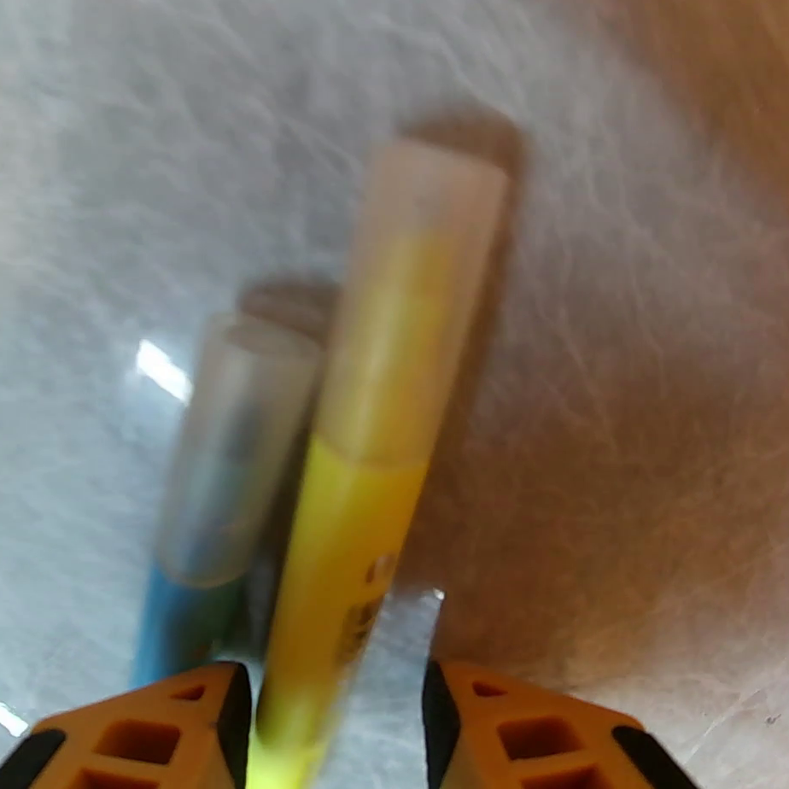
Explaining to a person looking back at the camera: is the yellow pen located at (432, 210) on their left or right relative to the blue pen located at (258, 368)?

Left.

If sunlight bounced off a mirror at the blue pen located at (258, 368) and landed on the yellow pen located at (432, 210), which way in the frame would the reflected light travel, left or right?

Right.

